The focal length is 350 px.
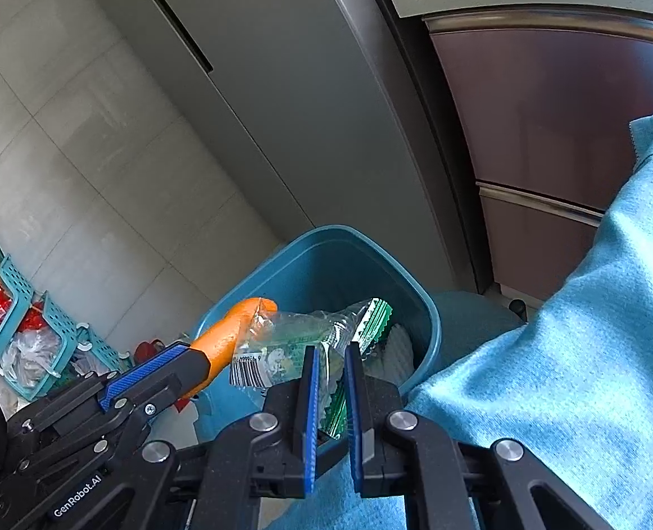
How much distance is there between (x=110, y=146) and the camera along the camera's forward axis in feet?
3.227

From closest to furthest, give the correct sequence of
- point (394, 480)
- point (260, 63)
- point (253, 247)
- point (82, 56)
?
1. point (394, 480)
2. point (260, 63)
3. point (82, 56)
4. point (253, 247)

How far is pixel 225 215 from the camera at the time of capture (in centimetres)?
135.2

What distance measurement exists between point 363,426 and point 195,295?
141.1cm

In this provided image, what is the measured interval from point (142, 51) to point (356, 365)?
122.3cm

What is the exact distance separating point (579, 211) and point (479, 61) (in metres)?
0.286

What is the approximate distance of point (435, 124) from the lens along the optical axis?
1.765 ft

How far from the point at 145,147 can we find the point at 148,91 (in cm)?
20.6

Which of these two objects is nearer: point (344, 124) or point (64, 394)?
point (64, 394)

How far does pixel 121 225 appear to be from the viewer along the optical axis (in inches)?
43.07

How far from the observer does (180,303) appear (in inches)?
52.58

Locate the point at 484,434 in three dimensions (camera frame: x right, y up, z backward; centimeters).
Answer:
(5.4, -5.8, -9.9)

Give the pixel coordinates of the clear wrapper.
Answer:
[286, 348]

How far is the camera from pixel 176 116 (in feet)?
3.596

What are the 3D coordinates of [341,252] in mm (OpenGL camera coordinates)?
(14, 11, -317)

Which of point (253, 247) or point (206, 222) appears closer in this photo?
point (206, 222)

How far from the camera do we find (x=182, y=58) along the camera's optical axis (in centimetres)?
74.3

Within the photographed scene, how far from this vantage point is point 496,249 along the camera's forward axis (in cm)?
69.4
